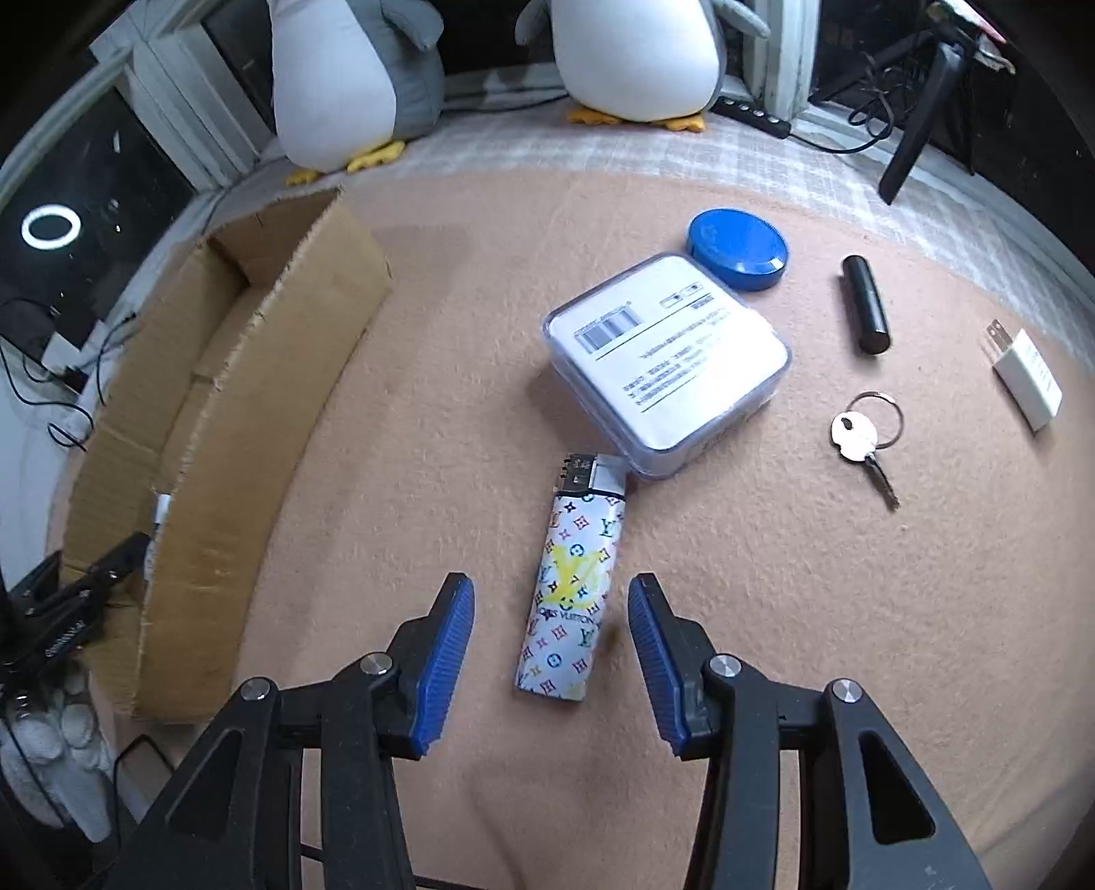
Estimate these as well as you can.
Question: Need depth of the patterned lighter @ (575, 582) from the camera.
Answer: About 5.1 in.

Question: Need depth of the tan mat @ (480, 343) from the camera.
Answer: About 7.1 in.

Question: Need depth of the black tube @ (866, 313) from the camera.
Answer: About 5.5 in.

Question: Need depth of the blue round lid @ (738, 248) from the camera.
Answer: About 6.3 in.

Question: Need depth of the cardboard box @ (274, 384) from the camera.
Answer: About 5.6 in.

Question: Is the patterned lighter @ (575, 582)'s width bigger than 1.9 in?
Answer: No.

